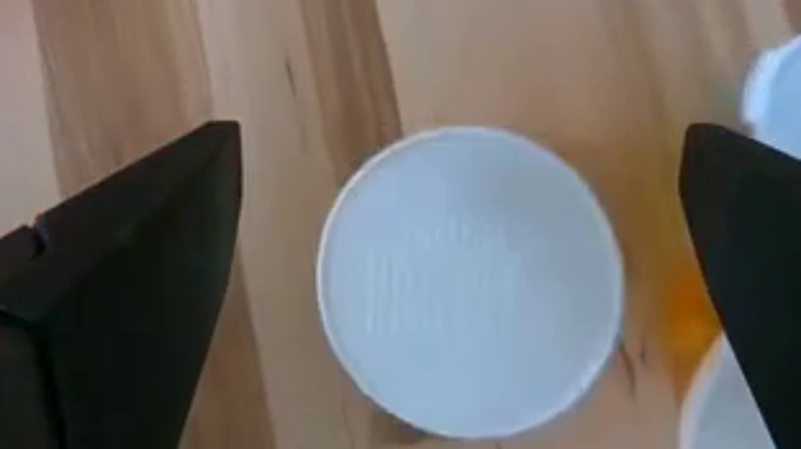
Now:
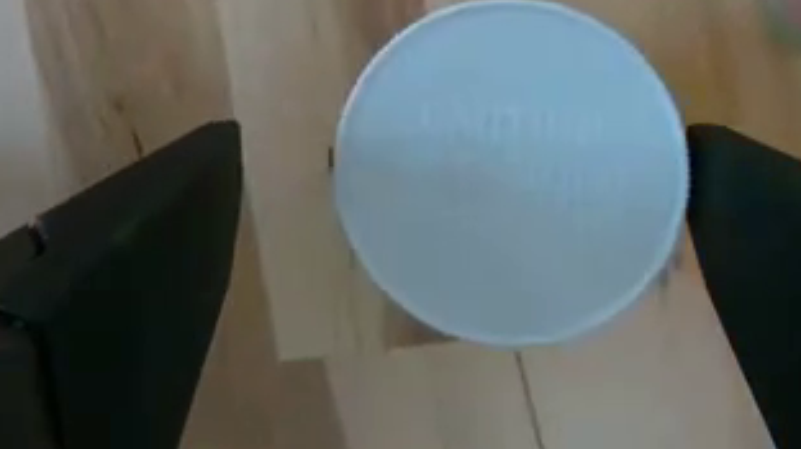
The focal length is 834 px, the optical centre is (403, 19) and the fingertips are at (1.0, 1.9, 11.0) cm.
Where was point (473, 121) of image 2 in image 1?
[436, 239]
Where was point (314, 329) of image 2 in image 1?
[310, 430]
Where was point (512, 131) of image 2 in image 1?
[469, 246]
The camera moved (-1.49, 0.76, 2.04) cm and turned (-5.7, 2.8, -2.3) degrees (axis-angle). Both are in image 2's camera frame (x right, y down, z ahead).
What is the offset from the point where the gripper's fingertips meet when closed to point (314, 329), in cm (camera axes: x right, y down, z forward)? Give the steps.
Same point in image 1: (310, 430)
Lens distortion: small
Corrected for the turn = (310, 430) rotated by (5.7, -2.8, 2.3) degrees = (259, 329)
Disparity in x = 259 − 314 = -55 px
Pixels from centre = 259 − 403 = -144 px
Depth = (focal length × move right − pixels from centre × move ahead) ÷ disparity = (834 × (-1.49) − (-144) × 2.04) ÷ (-55) = (-1242.66 − (-293.76)) ÷ (-55) = -948.9 ÷ (-55) = 17.3 cm
Right of the camera = (x − centre x) × depth ÷ focal length = (314 − 403) × 17.3 ÷ 834 = -1.8 cm
Down from the camera = (y − centre y) × depth ÷ focal length = (329 − 19) × 17.3 ÷ 834 = 6.4 cm
Offset = (right, down, depth) − fingertips = (-1.8, 6.4, 17.3) − (1.0, 1.9, 11.0) = (-2.8, 4.5, 6.3) cm
Between the fingers? no
